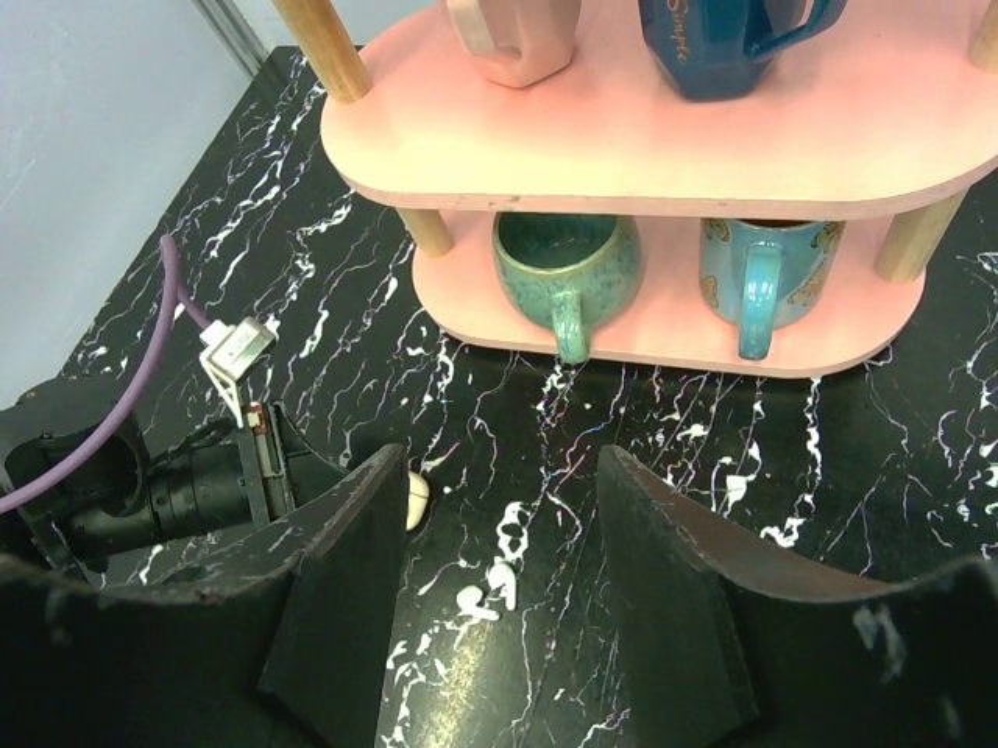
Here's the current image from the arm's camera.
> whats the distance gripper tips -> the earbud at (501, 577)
Distance from the claw tips to the earbud at (501, 577) is estimated at 0.306 metres.
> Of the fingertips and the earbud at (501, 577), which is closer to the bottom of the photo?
The earbud at (501, 577) is nearer the bottom of the photo than the fingertips.
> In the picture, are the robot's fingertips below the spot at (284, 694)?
No.
